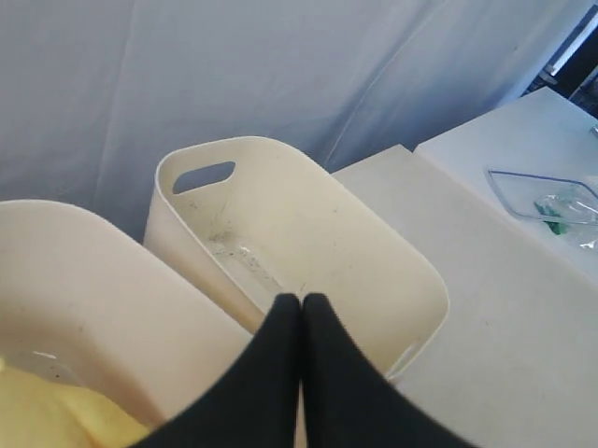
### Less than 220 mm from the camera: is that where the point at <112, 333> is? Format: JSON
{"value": false}

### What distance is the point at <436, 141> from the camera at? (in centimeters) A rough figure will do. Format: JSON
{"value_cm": 101}

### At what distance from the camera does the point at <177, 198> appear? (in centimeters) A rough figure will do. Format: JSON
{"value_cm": 42}

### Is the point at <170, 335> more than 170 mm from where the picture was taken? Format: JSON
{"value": true}

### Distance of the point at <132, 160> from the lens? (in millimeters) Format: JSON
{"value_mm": 567}

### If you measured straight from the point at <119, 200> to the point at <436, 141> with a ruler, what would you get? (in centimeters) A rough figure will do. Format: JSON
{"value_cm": 68}

